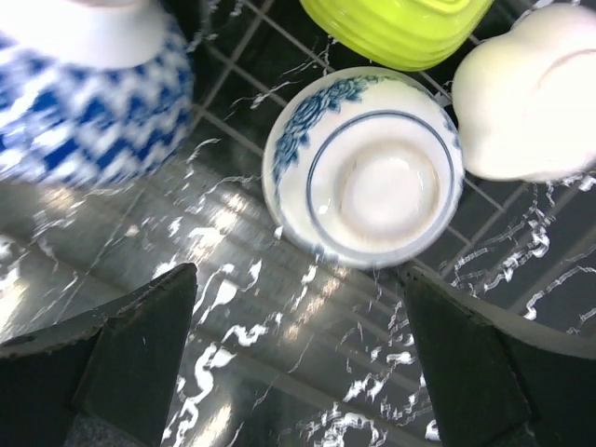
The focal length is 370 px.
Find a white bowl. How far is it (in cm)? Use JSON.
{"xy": [363, 165], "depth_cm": 16.9}
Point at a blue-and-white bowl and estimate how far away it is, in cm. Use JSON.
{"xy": [96, 74], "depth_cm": 12.5}
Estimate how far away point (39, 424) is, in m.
0.064
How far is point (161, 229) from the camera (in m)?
0.255
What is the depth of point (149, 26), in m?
0.141
